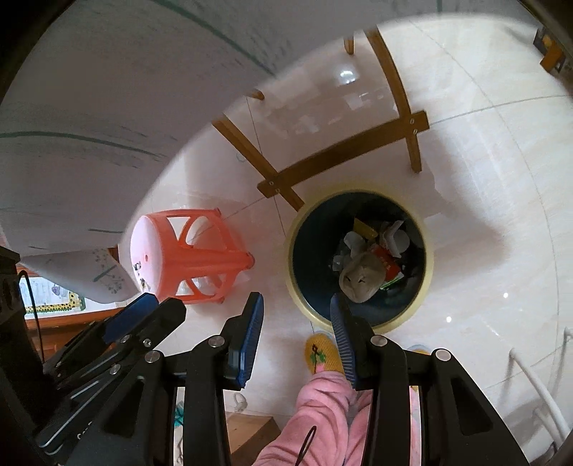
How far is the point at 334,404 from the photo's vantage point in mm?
392

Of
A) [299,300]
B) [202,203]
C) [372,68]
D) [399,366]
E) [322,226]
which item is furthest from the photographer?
[202,203]

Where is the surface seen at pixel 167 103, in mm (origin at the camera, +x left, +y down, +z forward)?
(65, -71, 83)

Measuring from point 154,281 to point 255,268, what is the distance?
0.342 m

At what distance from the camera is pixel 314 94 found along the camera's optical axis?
66.1 cm

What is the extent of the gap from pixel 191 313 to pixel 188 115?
1.001 m

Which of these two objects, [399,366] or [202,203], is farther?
[202,203]

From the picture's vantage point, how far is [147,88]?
0.066m

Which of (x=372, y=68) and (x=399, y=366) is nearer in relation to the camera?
(x=399, y=366)

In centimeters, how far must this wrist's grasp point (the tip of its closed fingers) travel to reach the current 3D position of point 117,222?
20.0

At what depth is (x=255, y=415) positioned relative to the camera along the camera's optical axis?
0.754 meters

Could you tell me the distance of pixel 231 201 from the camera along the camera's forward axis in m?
0.805

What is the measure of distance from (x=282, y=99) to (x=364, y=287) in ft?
2.386

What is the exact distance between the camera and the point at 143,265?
56.6 centimetres

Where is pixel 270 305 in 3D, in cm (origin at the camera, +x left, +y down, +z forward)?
(8.2, 21.0, 71.5)

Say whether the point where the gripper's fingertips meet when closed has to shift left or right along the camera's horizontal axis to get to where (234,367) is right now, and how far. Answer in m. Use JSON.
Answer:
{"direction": "left", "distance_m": 0.023}

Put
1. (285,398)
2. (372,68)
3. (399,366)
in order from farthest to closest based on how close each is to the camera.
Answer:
(285,398) → (372,68) → (399,366)

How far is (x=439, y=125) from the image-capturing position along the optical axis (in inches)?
18.05

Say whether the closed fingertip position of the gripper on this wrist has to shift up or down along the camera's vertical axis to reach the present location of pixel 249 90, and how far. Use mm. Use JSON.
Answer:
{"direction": "up", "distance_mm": 126}

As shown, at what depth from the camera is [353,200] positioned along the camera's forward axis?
0.429 meters

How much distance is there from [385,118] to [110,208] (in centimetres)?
69.8

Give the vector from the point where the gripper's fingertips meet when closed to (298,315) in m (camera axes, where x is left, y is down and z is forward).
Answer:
(-0.012, 0.194, 0.538)

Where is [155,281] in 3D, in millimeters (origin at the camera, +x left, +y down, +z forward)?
(388, 109, 522)

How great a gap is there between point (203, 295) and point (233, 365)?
78.5cm

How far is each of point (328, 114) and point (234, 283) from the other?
684 millimetres

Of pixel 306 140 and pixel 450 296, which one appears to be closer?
pixel 450 296

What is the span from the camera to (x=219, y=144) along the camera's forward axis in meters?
0.846
